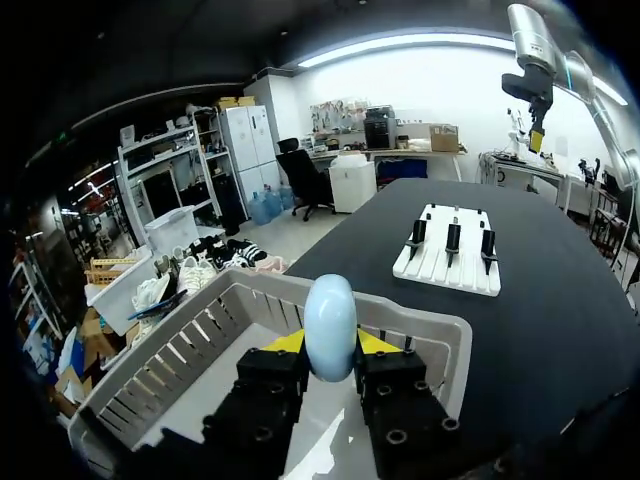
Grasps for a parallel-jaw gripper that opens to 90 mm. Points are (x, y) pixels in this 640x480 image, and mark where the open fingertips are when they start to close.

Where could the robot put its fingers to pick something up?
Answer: [[395, 246], [430, 260]]

